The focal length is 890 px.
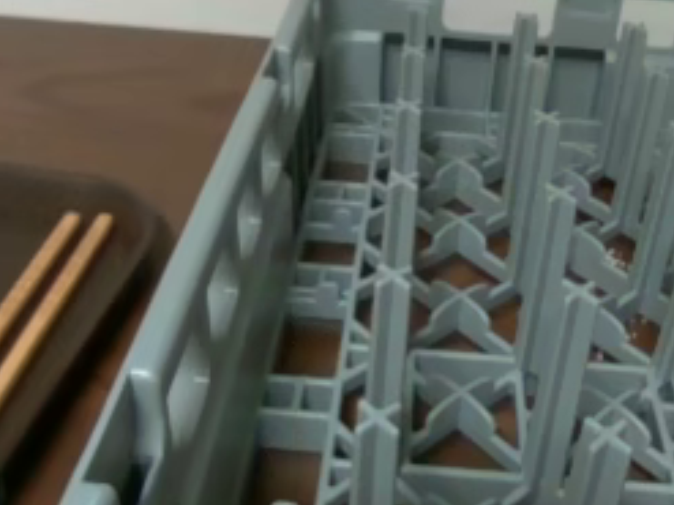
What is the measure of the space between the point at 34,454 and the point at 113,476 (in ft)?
0.451

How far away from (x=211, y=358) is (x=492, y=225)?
0.192 meters

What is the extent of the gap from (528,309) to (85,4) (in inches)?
16.59

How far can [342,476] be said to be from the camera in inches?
11.45

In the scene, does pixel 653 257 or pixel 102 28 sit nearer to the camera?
pixel 653 257

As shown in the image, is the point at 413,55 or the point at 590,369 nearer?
the point at 590,369

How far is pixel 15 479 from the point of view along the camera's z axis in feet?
1.015

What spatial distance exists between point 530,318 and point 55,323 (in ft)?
0.607

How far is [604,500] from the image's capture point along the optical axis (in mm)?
211

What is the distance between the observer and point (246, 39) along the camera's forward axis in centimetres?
60.8

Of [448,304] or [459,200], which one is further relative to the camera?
[459,200]

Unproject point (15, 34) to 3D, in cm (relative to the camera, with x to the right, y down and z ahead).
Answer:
(-21.3, -14.7, 60.2)

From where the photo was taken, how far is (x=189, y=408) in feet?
0.767

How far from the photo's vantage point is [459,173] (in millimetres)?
440

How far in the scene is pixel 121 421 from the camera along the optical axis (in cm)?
20.1

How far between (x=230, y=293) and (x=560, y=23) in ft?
0.895

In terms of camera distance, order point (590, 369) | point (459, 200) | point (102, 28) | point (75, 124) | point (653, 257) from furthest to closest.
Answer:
point (102, 28), point (75, 124), point (459, 200), point (653, 257), point (590, 369)

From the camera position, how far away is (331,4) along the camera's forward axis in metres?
0.453

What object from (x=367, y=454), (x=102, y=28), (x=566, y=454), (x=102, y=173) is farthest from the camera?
(x=102, y=28)

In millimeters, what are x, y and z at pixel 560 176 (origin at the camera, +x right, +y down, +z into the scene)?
(118, -40, 453)

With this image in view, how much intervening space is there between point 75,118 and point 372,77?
17.1 centimetres

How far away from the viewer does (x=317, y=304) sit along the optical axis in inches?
14.19

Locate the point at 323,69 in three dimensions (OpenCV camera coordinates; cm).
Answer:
(-0.6, -9.7, 46.3)
